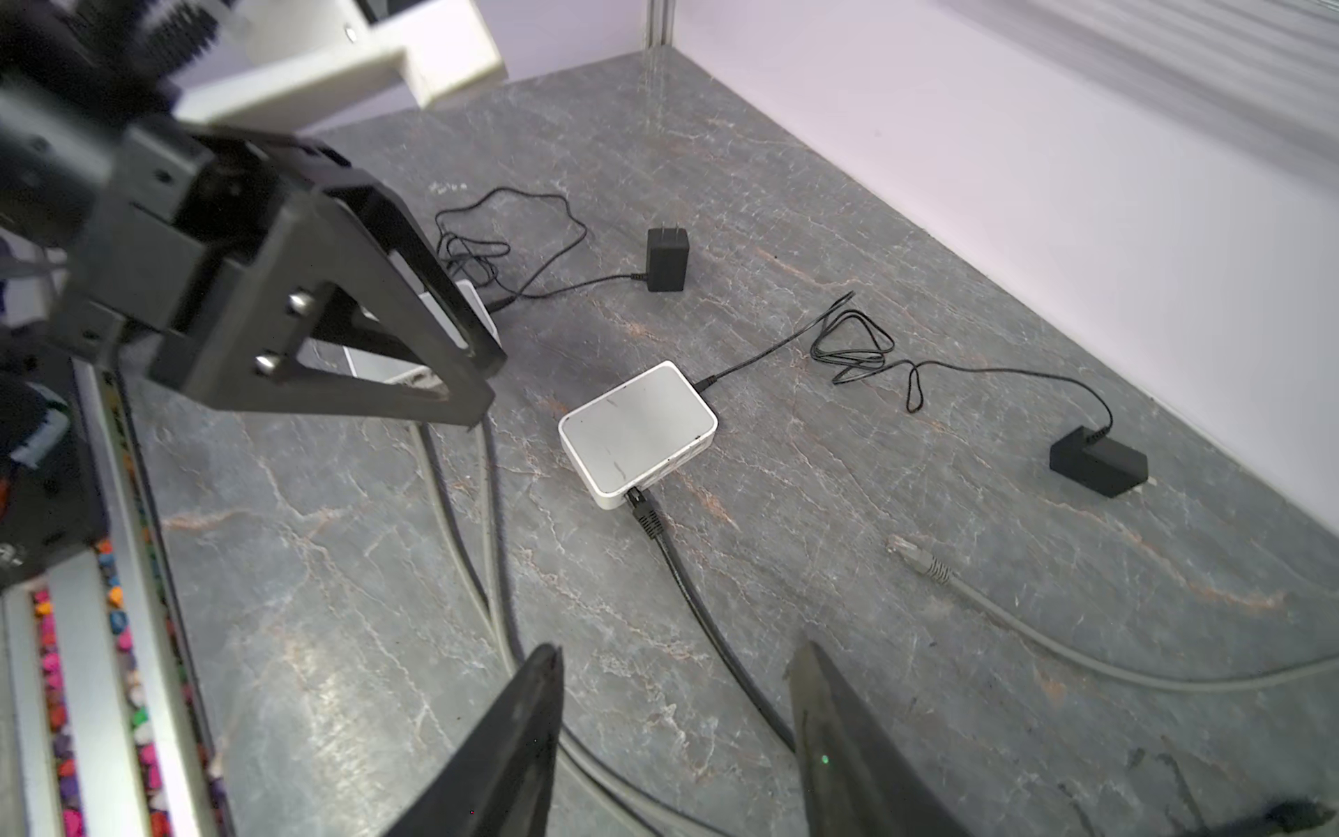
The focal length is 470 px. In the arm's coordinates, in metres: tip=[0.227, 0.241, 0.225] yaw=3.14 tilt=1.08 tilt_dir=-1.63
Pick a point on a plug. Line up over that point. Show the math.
Plug: at (643, 510)
Spot straight below the gripper: (636, 724)
Gap right in the picture ≈ 0.000 m
Gap up in the picture ≈ 0.115 m
Picture right, in the arm's axes = (cos(yaw), sin(yaw)) = (cos(3.14), sin(3.14)) = (-1.000, 0.002)
Picture up, in the arm's axes = (-sin(yaw), cos(yaw)) = (-0.002, -1.000)
Move = gap right × picture right + gap up × picture up = 0.000 × (-1.000, 0.002) + 0.115 × (-0.002, -1.000) = (0.000, -0.115) m
Goal = tip + move = (0.227, 0.241) + (0.000, -0.115) = (0.227, 0.126) m
Distance to move = √(0.000² + (-0.115)²) = 0.115 m
Lined up already (within 0.02 m)? 0.115 ≥ 0.02, so no
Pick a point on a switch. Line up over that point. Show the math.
Switch: at (636, 427)
Spot straight below the gripper: (636, 724)
Gap right in the picture ≈ -0.007 m
Gap up in the picture ≈ 0.171 m
Picture right, in the arm's axes = (cos(yaw), sin(yaw)) = (cos(3.14), sin(3.14)) = (-1.000, 0.002)
Picture up, in the arm's axes = (-sin(yaw), cos(yaw)) = (-0.002, -1.000)
Move = gap right × picture right + gap up × picture up = -0.007 × (-1.000, 0.002) + 0.171 × (-0.002, -1.000) = (0.007, -0.171) m
Goal = tip + move = (0.227, 0.241) + (0.007, -0.171) = (0.234, 0.070) m
Distance to move = √(0.007² + (-0.171)²) = 0.171 m
Lined up already (within 0.02 m)? 0.171 ≥ 0.02, so no
